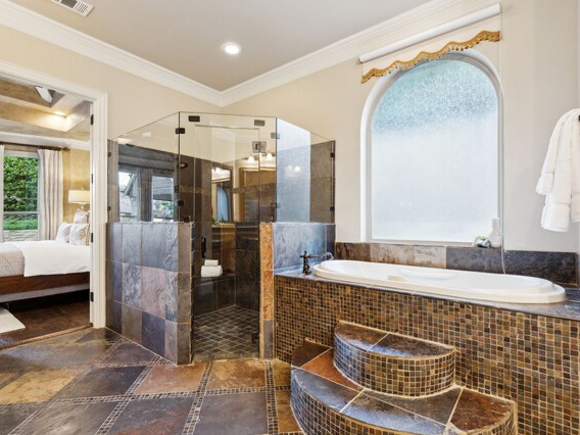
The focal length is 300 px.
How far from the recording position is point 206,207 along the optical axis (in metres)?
2.79

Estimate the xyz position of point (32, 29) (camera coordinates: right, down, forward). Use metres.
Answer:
(-2.05, -1.50, 2.38)

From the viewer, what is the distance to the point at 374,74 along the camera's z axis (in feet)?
8.73

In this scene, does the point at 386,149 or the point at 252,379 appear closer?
the point at 252,379

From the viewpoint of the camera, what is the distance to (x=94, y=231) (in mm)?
2799

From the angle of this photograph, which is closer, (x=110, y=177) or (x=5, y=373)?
(x=5, y=373)

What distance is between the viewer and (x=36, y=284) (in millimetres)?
3380

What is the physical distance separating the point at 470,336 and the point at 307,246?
4.45 feet

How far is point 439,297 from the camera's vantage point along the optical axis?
5.24ft

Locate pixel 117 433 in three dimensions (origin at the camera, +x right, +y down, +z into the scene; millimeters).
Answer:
(-817, 1025, 1422)

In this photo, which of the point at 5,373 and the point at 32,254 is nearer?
the point at 5,373

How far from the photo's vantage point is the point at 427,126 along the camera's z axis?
2.60 m

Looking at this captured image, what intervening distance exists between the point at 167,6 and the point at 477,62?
2396mm

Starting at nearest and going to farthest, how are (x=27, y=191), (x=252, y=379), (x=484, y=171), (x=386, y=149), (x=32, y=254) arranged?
(x=252, y=379) → (x=484, y=171) → (x=386, y=149) → (x=32, y=254) → (x=27, y=191)

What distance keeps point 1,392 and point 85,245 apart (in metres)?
2.75

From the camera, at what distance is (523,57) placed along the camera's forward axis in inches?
80.2

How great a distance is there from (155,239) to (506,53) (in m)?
2.86

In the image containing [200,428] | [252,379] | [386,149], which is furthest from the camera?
[386,149]

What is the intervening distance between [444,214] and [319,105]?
1581 mm

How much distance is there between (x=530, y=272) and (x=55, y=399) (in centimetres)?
301

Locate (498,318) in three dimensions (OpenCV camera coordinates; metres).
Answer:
(0.98, 0.47, 1.43)

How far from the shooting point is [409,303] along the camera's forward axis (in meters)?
1.67

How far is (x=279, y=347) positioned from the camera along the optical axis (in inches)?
86.5
